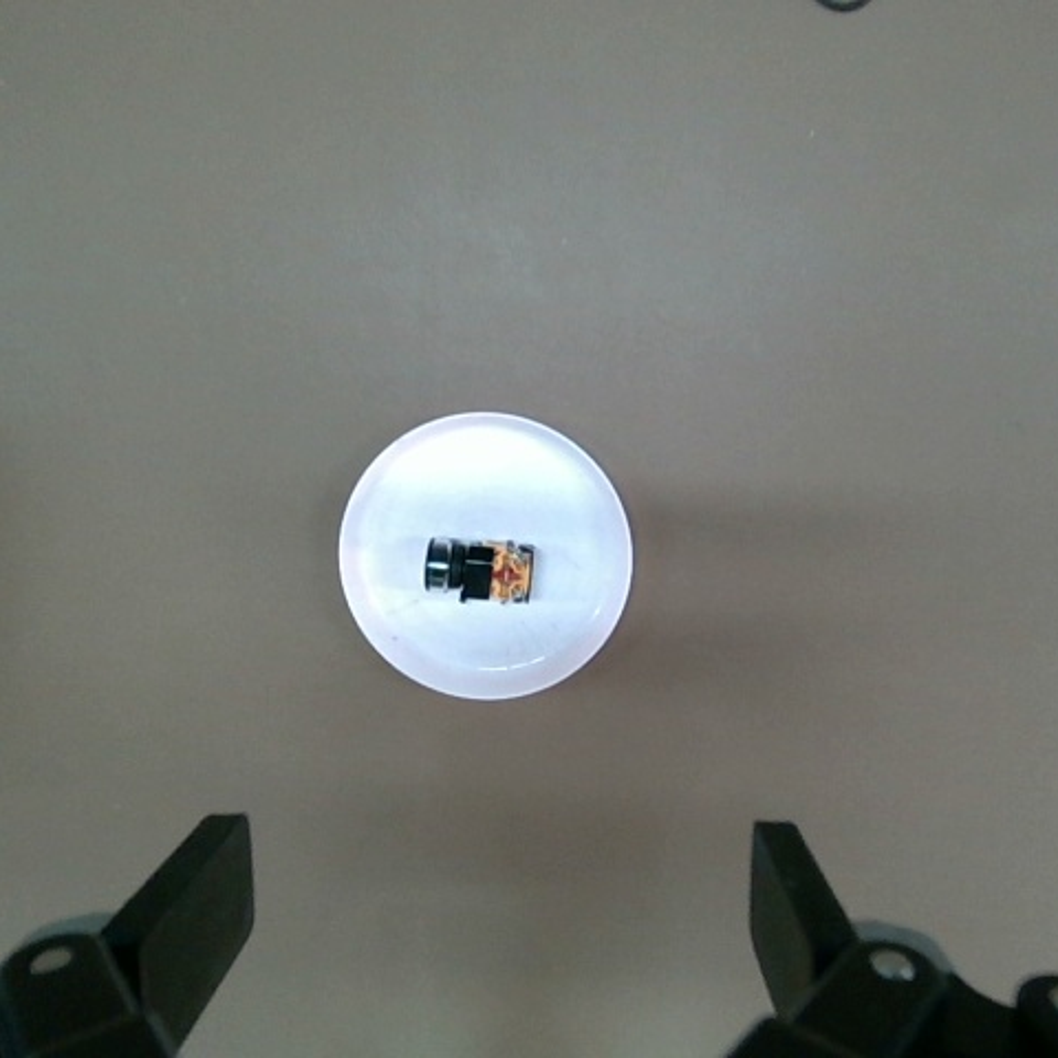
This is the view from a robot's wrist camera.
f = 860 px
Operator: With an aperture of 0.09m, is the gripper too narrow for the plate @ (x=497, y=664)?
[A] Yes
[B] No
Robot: [A]
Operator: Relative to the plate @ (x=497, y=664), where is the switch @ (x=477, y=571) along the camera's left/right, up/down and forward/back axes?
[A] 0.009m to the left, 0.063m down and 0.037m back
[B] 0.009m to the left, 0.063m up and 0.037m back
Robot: [B]
